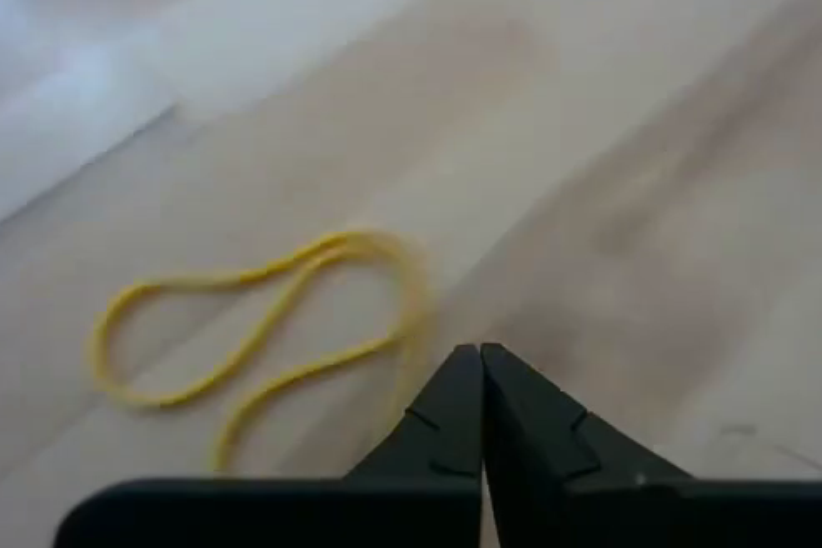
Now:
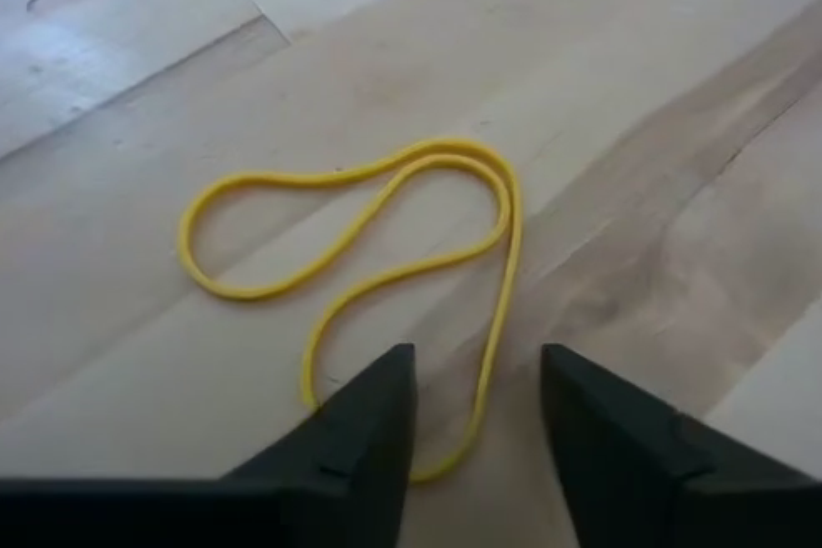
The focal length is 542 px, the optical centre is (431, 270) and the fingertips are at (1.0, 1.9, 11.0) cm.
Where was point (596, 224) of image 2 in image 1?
[503, 302]
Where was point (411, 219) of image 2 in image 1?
[317, 313]
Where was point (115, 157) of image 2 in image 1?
[27, 272]
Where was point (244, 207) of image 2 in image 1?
[155, 312]
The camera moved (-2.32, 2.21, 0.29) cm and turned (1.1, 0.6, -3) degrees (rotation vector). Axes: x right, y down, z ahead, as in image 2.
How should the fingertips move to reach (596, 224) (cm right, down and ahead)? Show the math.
Same point in image 1: (503, 302)
Lens distortion: small
Without the rotation = (503, 302) rotated by (-1.1, -0.6, 3) degrees = (495, 316)
Parallax in x = 495 - 596 = -101 px
Pixels from centre = 495 - 431 = 64 px
Depth = (focal length × move right - pixels from centre × move ahead) / parallax = (542 × (-2.32) - 64 × 0.29) / (-101) = (-1257.44 - 18.56) / (-101) = -1276 / (-101) = 12.6 cm
Right of the camera = (x - centre x) × depth / focal length = (596 - 431) × 12.6 / 542 = 3.8 cm
Down from the camera = (y - centre y) × depth / focal length = (224 - 270) × 12.6 / 542 = -1.1 cm
Offset = (right, down, depth) - fingertips = (3.8, -1.1, 12.6) - (1.0, 1.9, 11.0) = (2.8, -3.0, 1.6) cm
Would the fingertips close on that exact spot? no
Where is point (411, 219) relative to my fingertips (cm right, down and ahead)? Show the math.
Same point in image 1: (317, 313)
Lens distortion: small
Without the rotation = (317, 313) rotated by (-1.1, -0.6, 3) degrees = (308, 317)
Parallax in x = 308 - 411 = -103 px
Pixels from centre = 308 - 431 = -123 px
Depth = (focal length × move right - pixels from centre × move ahead) / parallax = (542 × (-2.32) - (-123) × 0.29) / (-103) = (-1257.44 - (-35.67)) / (-103) = -1221.77 / (-103) = 11.9 cm
Right of the camera = (x - centre x) × depth / focal length = (411 - 431) × 11.9 / 542 = -0.4 cm
Down from the camera = (y - centre y) × depth / focal length = (219 - 270) × 11.9 / 542 = -1.1 cm
Offset = (right, down, depth) - fingertips = (-0.4, -1.1, 11.9) - (1.0, 1.9, 11.0) = (-1.4, -3.0, 0.9) cm
Would the fingertips close on that exact spot? no
